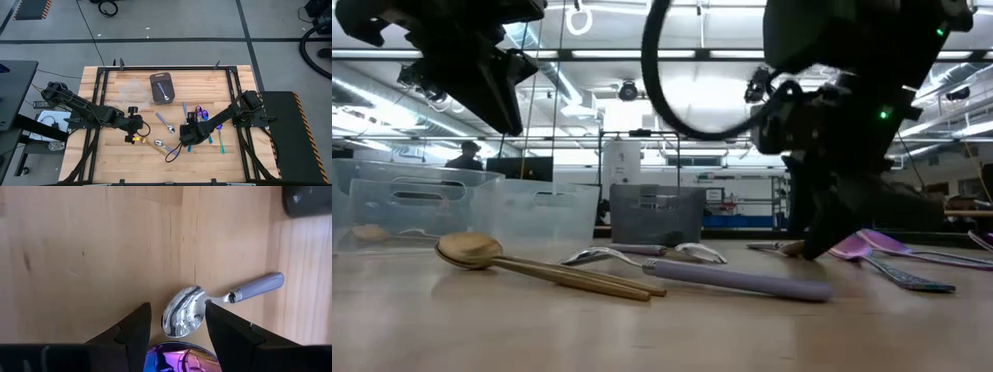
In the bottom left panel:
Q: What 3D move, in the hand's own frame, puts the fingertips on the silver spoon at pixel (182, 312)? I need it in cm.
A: Right: 0.2 cm, down: 0.5 cm, forward: 0.4 cm
